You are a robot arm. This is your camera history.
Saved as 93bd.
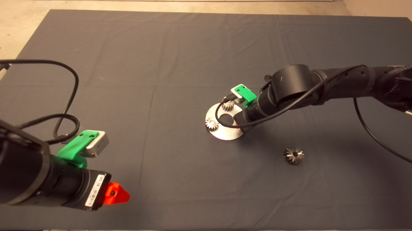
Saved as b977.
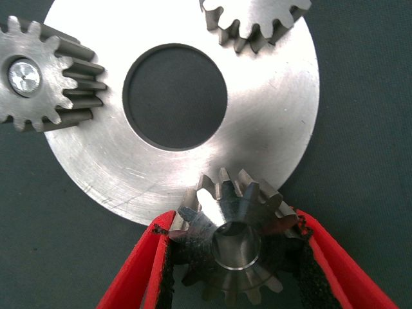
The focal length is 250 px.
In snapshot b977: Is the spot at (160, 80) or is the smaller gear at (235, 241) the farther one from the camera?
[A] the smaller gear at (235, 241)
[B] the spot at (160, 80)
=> [B] the spot at (160, 80)
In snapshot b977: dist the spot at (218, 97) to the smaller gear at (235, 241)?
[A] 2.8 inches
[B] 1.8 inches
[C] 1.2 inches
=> [A] 2.8 inches
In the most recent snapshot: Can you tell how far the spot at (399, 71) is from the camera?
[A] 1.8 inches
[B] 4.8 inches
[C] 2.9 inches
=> [B] 4.8 inches
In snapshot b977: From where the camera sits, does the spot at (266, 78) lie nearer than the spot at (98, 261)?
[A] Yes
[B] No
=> [A] Yes
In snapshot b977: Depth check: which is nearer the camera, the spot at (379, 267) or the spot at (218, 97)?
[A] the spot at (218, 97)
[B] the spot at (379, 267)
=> [A] the spot at (218, 97)
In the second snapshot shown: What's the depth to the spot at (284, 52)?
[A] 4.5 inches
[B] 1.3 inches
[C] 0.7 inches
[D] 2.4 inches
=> [A] 4.5 inches
